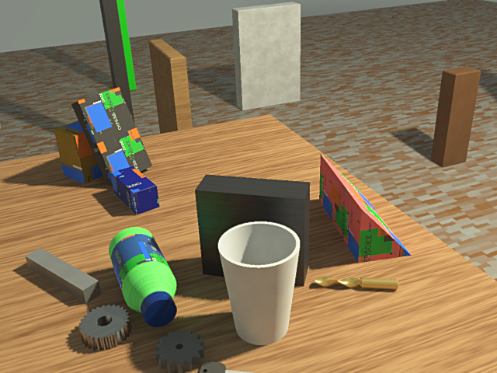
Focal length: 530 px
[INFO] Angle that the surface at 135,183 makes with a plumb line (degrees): 90
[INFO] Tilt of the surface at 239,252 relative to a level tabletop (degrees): 83
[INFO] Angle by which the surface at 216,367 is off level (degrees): 0
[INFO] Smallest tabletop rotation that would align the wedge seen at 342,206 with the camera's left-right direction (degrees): 80
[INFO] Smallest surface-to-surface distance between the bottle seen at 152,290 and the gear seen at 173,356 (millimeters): 9
